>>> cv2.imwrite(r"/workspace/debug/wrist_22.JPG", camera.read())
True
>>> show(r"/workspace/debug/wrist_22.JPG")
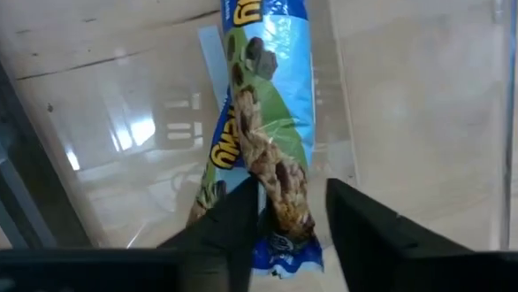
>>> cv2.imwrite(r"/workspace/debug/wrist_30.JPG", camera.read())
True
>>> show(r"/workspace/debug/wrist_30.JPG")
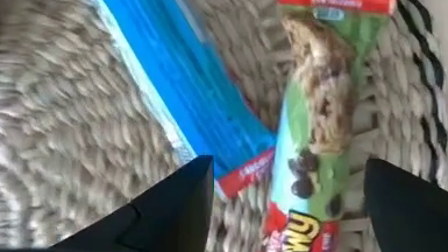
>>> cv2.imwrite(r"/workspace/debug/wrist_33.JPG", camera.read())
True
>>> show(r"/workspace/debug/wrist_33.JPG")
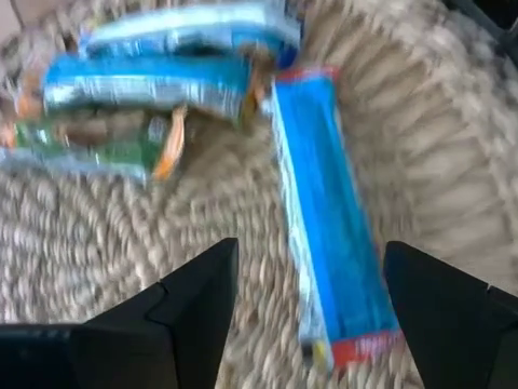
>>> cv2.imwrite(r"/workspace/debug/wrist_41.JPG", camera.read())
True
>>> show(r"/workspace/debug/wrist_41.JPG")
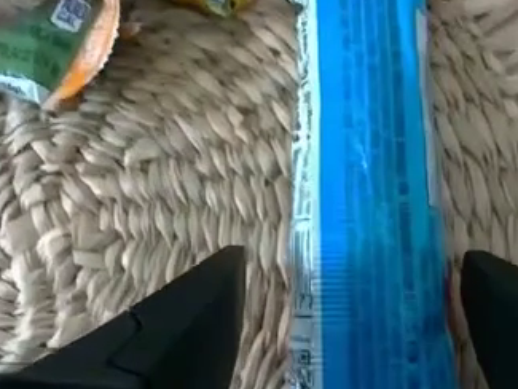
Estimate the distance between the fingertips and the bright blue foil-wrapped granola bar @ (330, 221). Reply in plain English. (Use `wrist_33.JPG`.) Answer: 0.030 m away.
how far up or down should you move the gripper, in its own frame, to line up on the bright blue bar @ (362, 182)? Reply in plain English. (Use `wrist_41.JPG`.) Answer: Offset is 0.020 m up.
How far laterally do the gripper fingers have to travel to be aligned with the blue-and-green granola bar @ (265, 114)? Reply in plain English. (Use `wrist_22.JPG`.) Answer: For the blue-and-green granola bar @ (265, 114): 0.012 m to the left.
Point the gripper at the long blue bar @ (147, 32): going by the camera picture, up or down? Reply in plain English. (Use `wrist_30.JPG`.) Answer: Up, in its own frame.
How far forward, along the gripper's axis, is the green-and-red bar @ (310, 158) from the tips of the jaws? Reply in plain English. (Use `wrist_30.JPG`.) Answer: 0.021 m forward.
